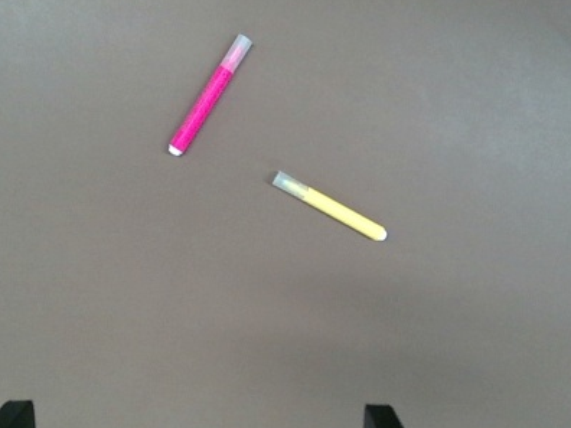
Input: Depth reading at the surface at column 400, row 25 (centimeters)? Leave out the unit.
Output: 56.8
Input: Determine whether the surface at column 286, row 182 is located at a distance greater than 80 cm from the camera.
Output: No.
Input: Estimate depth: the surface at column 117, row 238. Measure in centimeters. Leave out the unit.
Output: 56.2
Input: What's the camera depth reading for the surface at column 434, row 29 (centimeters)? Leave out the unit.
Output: 57.4
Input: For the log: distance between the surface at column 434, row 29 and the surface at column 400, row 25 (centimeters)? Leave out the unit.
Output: 3.6
